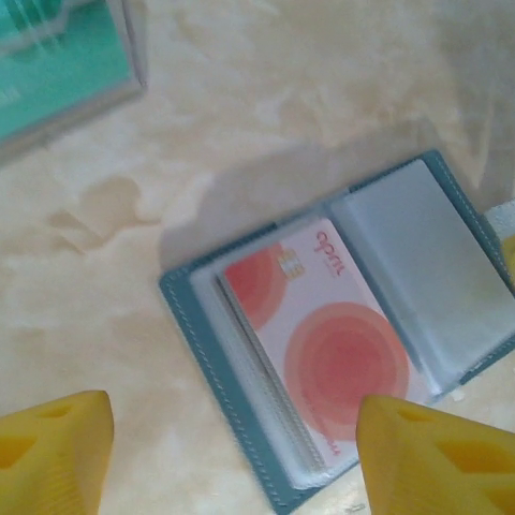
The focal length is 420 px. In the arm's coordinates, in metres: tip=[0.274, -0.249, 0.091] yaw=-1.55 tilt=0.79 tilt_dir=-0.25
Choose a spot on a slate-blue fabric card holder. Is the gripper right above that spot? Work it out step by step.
Slate-blue fabric card holder: pixel (421, 268)
Going straight down, the gripper lands at: (183, 405)
Gap right in the image ≈ 0.106 m
Gap up in the image ≈ 0.059 m
Image right, in the arm's axes = (cos(yaw), sin(yaw)) = (cos(-1.55), sin(-1.55)) = (0.021, -1.000)
Image up, in the arm's axes = (-sin(yaw), cos(yaw)) = (1.000, 0.021)
Move = gap right × image right + gap up × image up = 0.106 × (0.021, -1.000) + 0.059 × (1.000, 0.021) = (0.061, -0.105) m
New position = tip + move = (0.274, -0.249) + (0.061, -0.105) = (0.335, -0.354) m
Distance to move = √(0.061² + (-0.105)²) = 0.121 m
Lined up (within 0.02 m)? 0.121 ≥ 0.02, so no
